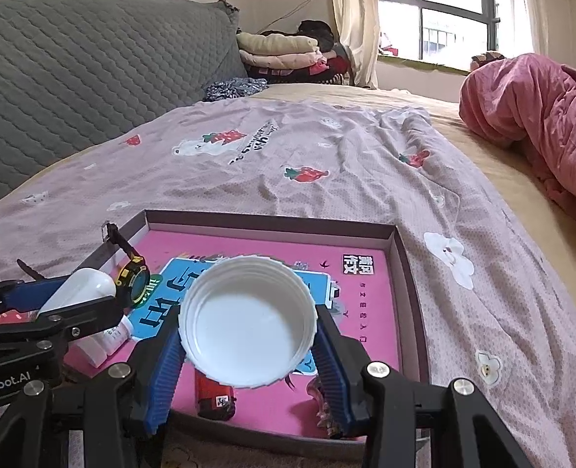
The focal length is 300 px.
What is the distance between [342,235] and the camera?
1.046ft

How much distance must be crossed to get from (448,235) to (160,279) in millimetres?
347

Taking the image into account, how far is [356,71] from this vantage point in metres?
2.176

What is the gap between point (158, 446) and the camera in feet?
0.474

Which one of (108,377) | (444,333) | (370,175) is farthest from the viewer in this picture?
(370,175)

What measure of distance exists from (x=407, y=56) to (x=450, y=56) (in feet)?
1.715

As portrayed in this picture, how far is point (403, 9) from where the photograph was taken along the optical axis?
8.007 ft

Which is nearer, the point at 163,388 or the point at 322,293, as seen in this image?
the point at 163,388

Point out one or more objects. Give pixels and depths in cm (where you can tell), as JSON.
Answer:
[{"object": "white ribbed jar lid", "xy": [248, 327], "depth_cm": 10.9}, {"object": "small white bottle", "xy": [108, 338]}, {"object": "box", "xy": [405, 263], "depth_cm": 25.5}, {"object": "grey quilted headboard", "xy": [32, 68], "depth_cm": 47.3}]

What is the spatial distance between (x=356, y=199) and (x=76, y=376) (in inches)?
15.46

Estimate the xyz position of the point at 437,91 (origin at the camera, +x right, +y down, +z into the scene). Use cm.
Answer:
(143.3, -130.7, 234.6)

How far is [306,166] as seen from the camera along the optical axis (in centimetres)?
51.3

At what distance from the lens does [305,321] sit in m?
0.107

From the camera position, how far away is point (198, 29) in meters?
1.197

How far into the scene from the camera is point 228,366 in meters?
0.098

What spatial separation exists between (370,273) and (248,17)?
2640mm

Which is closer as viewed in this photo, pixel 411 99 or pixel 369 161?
pixel 369 161

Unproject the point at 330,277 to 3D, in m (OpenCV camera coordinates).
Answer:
(0.040, 0.041, 0.281)
